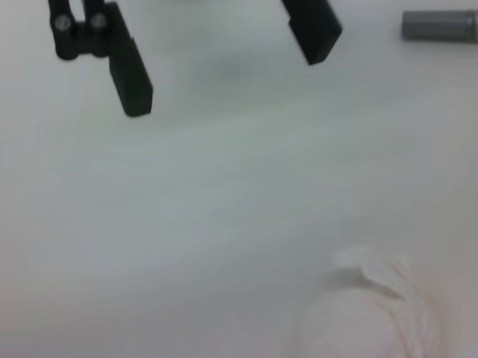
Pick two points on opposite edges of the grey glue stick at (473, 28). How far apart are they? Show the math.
True size ~ 1.5 cm
Endpoints: (473, 10), (473, 43)
Apparent size = 43 - 10 = 33 px
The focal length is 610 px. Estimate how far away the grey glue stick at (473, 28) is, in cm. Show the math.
Distance from the camera = focal length * true size / apparent size = 610 * 1.5 / 33 = 27.7 cm
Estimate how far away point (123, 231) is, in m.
0.280
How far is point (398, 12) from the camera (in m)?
0.313
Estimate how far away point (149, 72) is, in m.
0.324
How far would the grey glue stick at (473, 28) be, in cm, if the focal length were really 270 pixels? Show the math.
Distance from the camera = focal length * true size / apparent size = 270 * 1.5 / 33 = 12.3 cm
